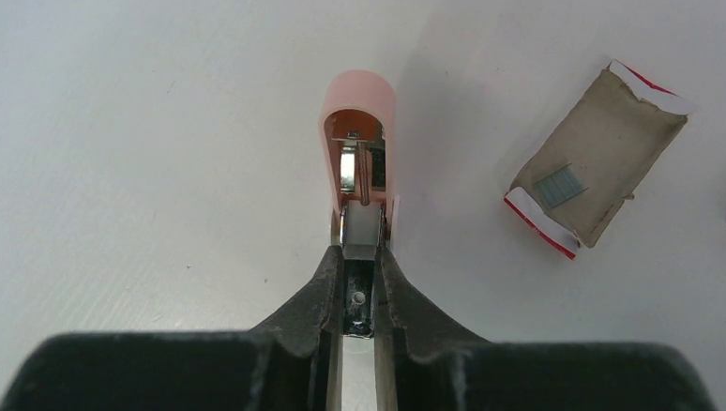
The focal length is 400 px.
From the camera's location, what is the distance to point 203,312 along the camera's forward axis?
18.2cm

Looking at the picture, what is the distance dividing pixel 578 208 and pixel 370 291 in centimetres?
9.4

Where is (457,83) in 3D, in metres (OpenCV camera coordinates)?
(0.043, -0.055, 0.182)

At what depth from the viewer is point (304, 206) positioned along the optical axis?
0.602 ft

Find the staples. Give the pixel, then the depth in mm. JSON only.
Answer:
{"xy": [561, 185], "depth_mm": 168}

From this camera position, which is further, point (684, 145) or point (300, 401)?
point (684, 145)

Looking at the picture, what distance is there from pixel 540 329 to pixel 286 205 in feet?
0.40

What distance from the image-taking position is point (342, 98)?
0.370 ft

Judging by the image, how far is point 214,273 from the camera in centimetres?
18.4

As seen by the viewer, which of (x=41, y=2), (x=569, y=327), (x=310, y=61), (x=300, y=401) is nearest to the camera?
(x=300, y=401)

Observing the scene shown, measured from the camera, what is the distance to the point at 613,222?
167mm

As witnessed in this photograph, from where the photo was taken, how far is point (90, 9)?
210 millimetres

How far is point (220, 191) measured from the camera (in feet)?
0.62

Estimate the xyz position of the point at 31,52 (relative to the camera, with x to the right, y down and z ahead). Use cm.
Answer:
(-17.4, -8.0, 21.1)

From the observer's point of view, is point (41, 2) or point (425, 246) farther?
point (41, 2)

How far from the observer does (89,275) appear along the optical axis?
0.19 meters

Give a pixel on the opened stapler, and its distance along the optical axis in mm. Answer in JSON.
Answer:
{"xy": [360, 123], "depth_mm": 121}

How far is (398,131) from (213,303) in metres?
0.11

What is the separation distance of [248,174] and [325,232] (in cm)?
4.6
